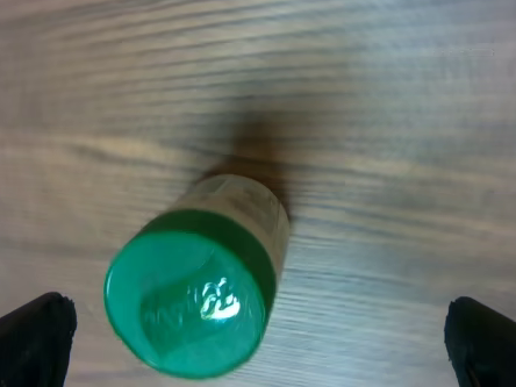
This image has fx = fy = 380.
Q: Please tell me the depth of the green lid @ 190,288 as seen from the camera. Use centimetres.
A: 13.2 cm.
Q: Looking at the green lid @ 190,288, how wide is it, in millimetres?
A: 63 mm.
